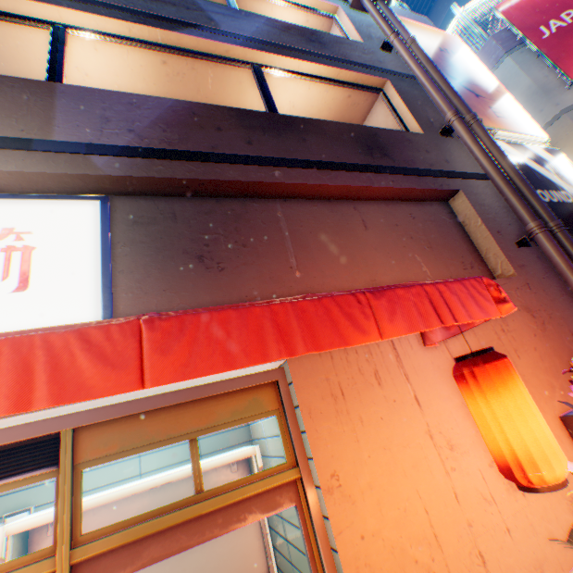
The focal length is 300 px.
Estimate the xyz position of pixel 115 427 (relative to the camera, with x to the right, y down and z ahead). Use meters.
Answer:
(-1.24, 1.01, 2.14)

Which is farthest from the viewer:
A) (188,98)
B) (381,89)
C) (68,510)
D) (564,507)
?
(381,89)

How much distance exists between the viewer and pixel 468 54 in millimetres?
8088

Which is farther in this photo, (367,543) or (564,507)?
(564,507)

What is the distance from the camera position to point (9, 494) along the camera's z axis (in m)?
3.06

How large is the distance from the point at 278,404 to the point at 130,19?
5.61 m

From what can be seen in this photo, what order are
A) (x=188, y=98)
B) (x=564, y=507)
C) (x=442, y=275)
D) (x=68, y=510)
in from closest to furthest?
(x=68, y=510)
(x=564, y=507)
(x=442, y=275)
(x=188, y=98)

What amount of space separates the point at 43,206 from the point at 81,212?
12.3 inches

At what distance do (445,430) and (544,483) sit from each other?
0.76 metres

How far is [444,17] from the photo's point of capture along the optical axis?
19151 millimetres

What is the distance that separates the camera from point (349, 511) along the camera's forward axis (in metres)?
2.20

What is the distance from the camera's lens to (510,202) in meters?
4.69

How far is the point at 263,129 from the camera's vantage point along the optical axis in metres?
4.02

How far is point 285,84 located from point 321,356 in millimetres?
5317

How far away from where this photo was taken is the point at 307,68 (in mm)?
5429

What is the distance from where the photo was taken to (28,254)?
8.34 feet

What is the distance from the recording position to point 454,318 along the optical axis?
2.10 metres

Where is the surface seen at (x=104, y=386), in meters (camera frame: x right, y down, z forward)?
(-0.77, 0.42, 1.25)

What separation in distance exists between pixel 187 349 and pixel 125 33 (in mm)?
5266

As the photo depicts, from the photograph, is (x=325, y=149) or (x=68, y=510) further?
(x=325, y=149)

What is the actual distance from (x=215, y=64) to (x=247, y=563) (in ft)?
23.2

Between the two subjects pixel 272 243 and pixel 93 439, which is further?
pixel 272 243

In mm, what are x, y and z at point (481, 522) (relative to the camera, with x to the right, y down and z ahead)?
(1607, 1941, 2470)
